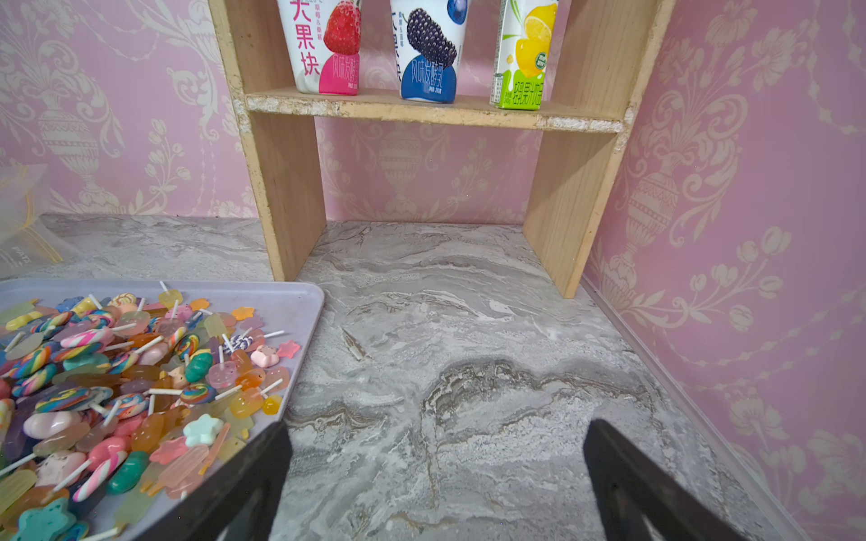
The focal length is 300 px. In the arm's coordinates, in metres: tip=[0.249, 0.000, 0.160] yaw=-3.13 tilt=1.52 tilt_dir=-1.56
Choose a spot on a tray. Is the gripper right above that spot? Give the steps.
Tray: at (287, 303)
Going straight down, the gripper lands: below the picture
Gap right in the picture ≈ -0.175 m
Gap up in the picture ≈ 0.243 m
Picture right, in the arm's axes = (cos(yaw), sin(yaw)) = (cos(-3.13), sin(-3.13)) = (-1.000, -0.012)
Picture up, in the arm's axes = (-sin(yaw), cos(yaw)) = (0.012, -1.000)
Move = gap right × picture right + gap up × picture up = -0.175 × (-1.000, -0.012) + 0.243 × (0.012, -1.000) = (0.178, -0.241) m
Target = tip + move = (0.249, 0.000) + (0.178, -0.241) = (0.427, -0.241) m
Length of the move = √(0.178² + (-0.241)²) = 0.300 m
Lined up (within 0.02 m)? 0.300 ≥ 0.02, so no
